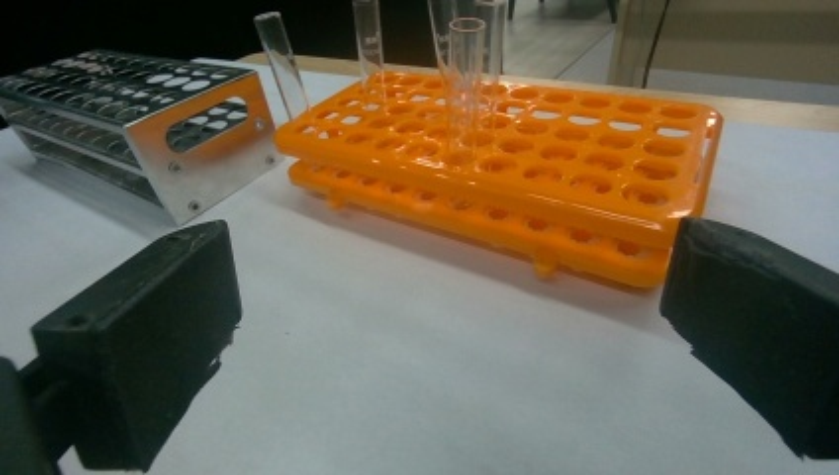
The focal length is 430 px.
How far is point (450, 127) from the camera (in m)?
0.247
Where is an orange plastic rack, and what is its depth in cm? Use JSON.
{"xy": [572, 192], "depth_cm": 19.2}
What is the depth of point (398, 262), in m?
0.240
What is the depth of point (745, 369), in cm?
6.8
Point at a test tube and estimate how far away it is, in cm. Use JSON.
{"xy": [276, 42], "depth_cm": 24.4}
